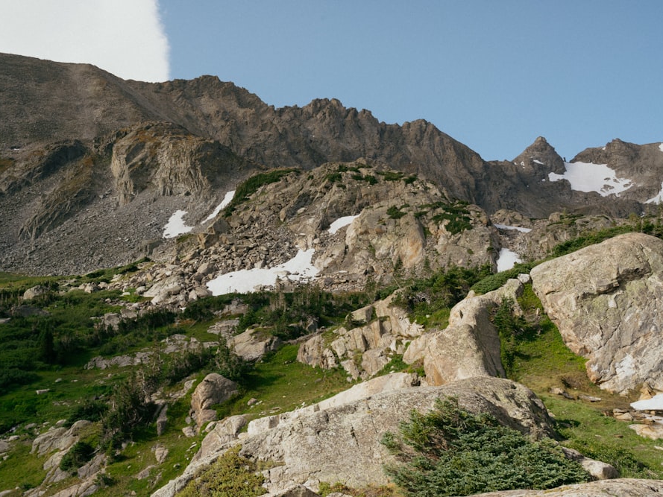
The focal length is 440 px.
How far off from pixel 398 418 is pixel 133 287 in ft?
178

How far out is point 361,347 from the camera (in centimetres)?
2919

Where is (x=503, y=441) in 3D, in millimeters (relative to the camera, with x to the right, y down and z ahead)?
(3650, 4098, 9395)

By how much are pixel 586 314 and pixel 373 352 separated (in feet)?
39.5

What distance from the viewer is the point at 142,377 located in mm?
28722

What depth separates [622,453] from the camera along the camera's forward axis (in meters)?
11.6

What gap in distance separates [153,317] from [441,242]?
33.8m

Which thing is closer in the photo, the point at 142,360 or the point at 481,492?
the point at 481,492

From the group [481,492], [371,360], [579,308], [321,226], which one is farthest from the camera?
[321,226]

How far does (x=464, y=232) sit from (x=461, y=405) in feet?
145

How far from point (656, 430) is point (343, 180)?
61.5 metres

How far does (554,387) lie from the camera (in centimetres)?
1851

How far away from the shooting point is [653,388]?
1802 cm

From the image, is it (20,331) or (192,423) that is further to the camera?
(20,331)

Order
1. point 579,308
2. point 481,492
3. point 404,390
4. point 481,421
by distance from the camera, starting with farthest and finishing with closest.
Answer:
point 579,308 → point 404,390 → point 481,421 → point 481,492

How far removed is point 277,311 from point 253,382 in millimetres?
12313

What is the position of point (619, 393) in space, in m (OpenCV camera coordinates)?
(11.94, 6.00, 18.53)

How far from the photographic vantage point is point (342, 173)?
7447cm

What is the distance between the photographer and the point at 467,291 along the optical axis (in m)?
29.2

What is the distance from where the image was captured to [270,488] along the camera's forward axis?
9.80 m

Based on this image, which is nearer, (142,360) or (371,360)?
(371,360)

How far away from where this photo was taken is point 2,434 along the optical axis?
26410 millimetres

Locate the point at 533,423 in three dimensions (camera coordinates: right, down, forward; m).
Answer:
(5.34, 4.64, 11.75)
